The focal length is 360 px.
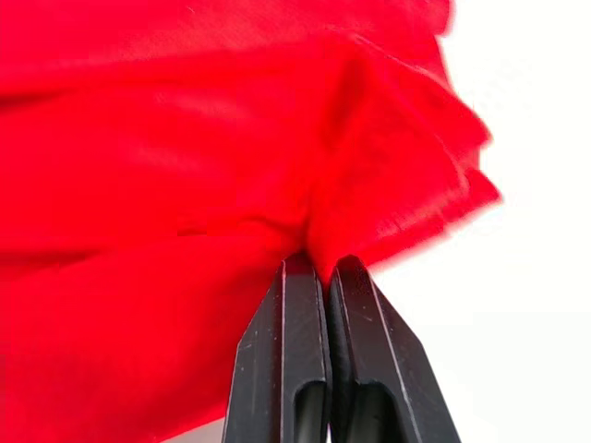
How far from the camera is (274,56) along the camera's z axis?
102 millimetres

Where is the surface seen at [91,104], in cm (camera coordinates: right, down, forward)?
(-5.6, -3.2, 9.9)

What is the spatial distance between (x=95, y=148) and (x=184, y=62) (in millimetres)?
34

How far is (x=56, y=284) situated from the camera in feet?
0.30

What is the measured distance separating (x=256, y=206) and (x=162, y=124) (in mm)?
35

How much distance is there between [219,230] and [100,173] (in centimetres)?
3.6

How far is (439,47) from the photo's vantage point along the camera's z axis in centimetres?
11.2

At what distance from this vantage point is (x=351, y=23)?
10.4 cm

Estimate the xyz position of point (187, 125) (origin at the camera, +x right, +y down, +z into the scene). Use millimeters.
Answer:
(-29, -26, 99)

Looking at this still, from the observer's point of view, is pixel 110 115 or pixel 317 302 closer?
pixel 317 302

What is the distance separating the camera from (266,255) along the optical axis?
9.5cm

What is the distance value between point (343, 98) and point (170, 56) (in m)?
0.05

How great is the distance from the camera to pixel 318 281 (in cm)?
7.3

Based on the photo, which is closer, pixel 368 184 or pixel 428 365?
pixel 428 365

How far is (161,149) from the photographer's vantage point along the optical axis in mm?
97

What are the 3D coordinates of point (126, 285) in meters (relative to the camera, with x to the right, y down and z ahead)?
(-0.043, 0.017, 0.092)

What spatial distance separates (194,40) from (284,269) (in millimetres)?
72

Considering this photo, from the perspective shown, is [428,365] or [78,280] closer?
[428,365]

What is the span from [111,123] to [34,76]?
24 millimetres

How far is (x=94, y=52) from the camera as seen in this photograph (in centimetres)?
9.9

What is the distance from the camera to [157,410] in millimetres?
86
